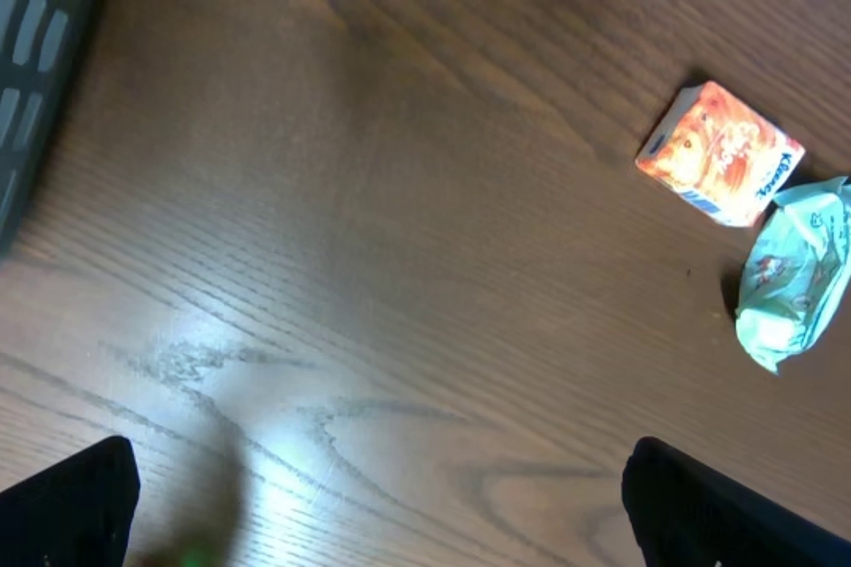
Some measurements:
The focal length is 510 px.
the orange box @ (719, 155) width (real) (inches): 2.9
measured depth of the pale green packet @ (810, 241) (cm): 30.4
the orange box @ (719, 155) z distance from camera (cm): 28.0
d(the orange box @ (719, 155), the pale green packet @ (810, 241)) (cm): 8.8
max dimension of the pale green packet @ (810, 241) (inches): 4.7
